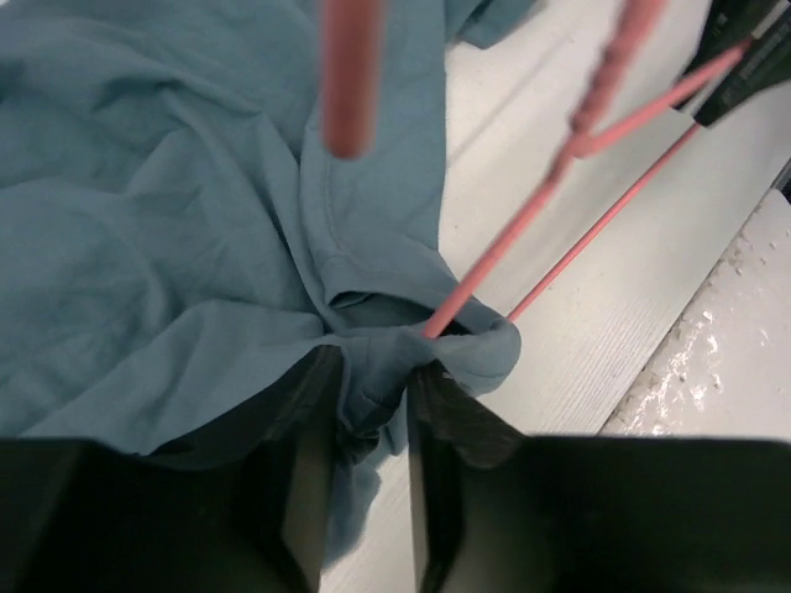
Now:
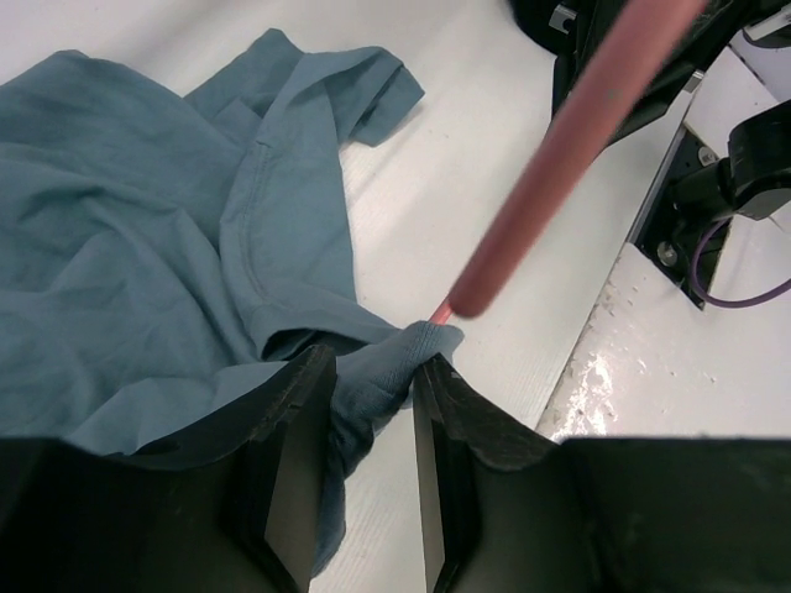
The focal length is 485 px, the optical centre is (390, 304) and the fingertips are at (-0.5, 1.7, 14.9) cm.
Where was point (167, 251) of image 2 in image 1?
[246, 160]
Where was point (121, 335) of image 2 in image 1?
[195, 247]
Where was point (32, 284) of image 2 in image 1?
[108, 182]
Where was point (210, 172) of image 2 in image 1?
[297, 67]
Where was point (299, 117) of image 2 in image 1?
[405, 6]
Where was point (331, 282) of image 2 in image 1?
[414, 223]
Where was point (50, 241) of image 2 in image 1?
[126, 135]
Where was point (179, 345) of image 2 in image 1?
[252, 266]
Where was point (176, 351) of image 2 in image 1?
[248, 272]
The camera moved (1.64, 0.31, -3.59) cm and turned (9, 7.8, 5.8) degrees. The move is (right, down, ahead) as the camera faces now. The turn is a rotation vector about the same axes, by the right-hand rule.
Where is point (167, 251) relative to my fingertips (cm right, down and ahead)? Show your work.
In image 1: (246, 160)
Lens distortion: small
With the camera's turn undone = (246, 160) rotated by (-9, -7.8, -5.8) degrees = (166, 253)
Shift in y = 253 − 251 = 2 px, too small to triangulate
Depth ≈ 31.5 cm
Right of the camera = (x − centre x) × depth ÷ focal length = (167 − 390) × 31.5 ÷ 485 = -14.5 cm
Down from the camera = (y − centre y) × depth ÷ focal length = (251 − 304) × 31.5 ÷ 485 = -3.4 cm
From the fingertips = (right, down, depth) − fingertips = (-14.5, -3.4, 31.5) − (-0.5, 1.7, 14.9) = (-14.0, -5.1, 16.6) cm
If I closed now, would that point be between the fingertips? no
